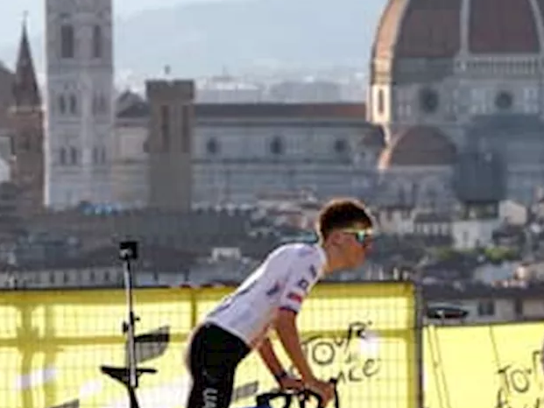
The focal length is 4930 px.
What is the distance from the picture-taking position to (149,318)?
12.3 metres

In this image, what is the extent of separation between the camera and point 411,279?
1279 centimetres

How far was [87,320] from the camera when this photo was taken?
39.8 ft

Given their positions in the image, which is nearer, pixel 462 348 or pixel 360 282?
pixel 360 282

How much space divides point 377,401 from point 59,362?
0.79 meters

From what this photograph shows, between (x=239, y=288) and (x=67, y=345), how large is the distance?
2925mm

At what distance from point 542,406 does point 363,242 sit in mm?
8776

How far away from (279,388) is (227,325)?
1.14ft

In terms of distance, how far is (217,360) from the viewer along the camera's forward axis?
8974mm

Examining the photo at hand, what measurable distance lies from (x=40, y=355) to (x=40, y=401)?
117mm

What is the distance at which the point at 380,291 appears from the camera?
12004 mm

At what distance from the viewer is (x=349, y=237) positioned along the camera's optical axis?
9.07 metres

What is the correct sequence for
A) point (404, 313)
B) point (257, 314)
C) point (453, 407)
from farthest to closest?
point (453, 407)
point (404, 313)
point (257, 314)

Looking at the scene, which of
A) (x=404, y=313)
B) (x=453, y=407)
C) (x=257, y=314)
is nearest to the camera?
(x=257, y=314)

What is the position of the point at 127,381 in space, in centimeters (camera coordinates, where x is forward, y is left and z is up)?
(904, 26, -33)

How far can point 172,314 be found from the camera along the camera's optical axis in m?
12.1

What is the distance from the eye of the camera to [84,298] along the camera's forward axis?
39.4ft

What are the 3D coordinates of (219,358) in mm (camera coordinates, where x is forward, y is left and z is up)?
(8980, 96, -282)

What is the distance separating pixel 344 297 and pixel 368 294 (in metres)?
0.06

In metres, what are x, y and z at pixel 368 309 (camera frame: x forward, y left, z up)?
(12.14, -0.24, -0.26)

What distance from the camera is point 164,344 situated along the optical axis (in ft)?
40.0

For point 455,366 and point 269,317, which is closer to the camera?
point 269,317

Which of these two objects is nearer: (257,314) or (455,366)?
(257,314)
